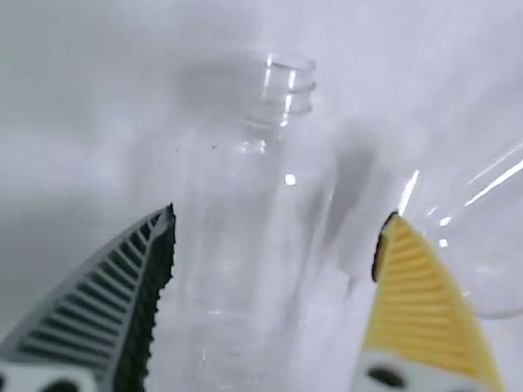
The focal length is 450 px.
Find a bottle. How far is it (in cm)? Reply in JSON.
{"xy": [261, 187], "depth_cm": 15.4}
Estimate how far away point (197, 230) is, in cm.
16.1
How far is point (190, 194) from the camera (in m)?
0.155
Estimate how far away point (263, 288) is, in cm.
17.2
